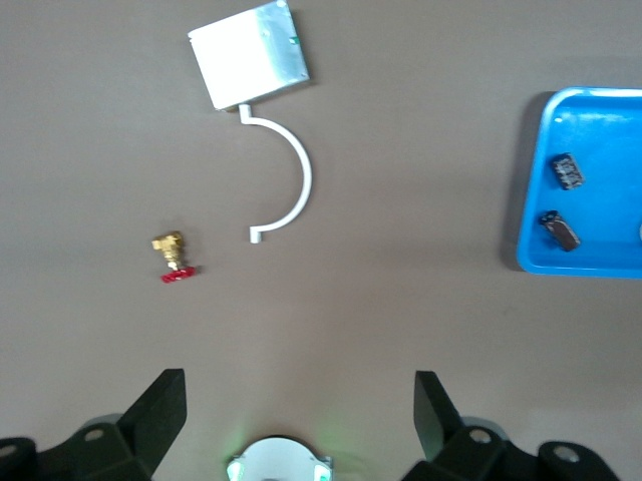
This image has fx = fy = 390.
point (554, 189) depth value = 57.3 cm
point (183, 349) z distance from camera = 66.4 cm
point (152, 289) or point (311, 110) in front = point (311, 110)
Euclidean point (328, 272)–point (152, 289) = 28.9 cm
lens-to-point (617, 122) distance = 54.5 cm
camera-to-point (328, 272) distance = 61.8 cm
